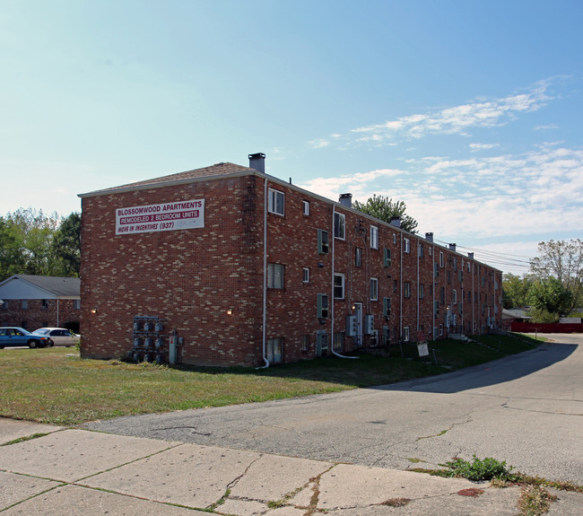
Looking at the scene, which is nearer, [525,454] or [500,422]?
[525,454]

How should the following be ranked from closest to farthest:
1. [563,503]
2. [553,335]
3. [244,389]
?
[563,503] < [244,389] < [553,335]

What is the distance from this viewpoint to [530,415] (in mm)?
12047

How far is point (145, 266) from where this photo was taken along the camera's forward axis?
22875mm

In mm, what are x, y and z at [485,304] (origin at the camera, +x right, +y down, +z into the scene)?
(22417, 5384, 61375)

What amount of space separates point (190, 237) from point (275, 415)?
12256 mm

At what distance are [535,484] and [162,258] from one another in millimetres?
18460

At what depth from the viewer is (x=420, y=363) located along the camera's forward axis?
2638 centimetres

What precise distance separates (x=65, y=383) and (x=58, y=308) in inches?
1401

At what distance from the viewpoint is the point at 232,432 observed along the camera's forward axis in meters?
8.81

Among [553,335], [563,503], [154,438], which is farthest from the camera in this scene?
[553,335]

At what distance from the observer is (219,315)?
20.8m

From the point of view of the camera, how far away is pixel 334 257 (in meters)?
26.7

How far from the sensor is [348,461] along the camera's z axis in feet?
23.3

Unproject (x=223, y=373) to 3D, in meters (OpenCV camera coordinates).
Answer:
(-2.41, 4.12, 18.92)

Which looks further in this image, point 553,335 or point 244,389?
point 553,335

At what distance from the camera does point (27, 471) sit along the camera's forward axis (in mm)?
6625

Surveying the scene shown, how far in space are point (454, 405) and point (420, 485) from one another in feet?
25.9

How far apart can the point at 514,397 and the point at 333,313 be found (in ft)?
37.5

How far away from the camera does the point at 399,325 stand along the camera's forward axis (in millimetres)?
35281

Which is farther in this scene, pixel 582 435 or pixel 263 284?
pixel 263 284

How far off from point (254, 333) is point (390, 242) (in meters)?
16.5

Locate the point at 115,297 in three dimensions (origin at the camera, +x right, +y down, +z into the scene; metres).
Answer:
(-7.84, 1.76, 23.66)
